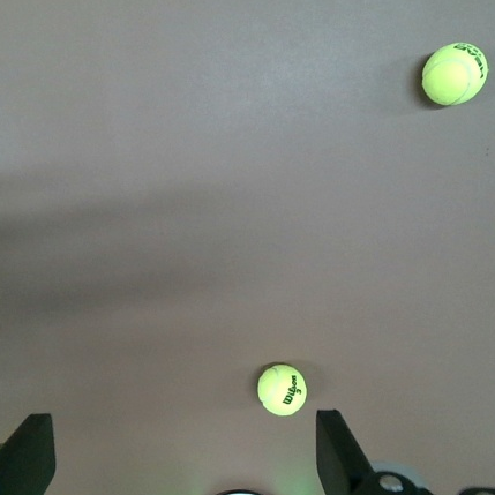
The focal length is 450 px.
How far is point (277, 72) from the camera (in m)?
0.541
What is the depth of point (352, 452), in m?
0.119
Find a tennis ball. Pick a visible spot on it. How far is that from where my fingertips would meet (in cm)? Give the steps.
Where the fingertips would meet: at (185, 418), depth ≈ 16.4 cm
Tennis ball: at (455, 74), depth ≈ 48.7 cm
Forward = object depth - fingertip depth = 48.7 - 16.4 = 32.3 cm
Right of the fingertips ≈ 27.5 cm
Down from the fingertips ≈ -25.9 cm
Distance = sqrt(forward^2 + right^2 + down^2) = sqrt(32.3^2 + 27.5^2 + (-25.9)^2) = 49.7 cm
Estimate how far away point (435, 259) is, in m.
0.602
